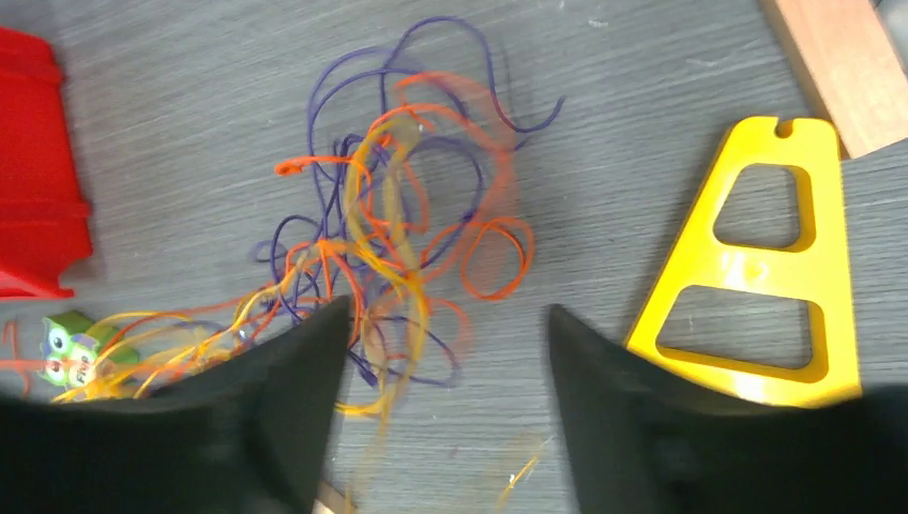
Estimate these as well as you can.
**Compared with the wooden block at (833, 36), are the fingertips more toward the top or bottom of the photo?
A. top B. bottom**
B

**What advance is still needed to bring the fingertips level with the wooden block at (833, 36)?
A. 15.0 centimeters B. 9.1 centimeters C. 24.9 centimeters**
B

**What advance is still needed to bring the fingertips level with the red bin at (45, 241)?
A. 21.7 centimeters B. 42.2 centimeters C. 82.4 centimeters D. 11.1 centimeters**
D

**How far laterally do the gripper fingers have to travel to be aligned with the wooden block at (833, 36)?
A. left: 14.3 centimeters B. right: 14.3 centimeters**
B

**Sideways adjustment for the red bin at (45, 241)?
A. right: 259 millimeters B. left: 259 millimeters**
B

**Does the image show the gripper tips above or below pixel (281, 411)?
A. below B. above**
B

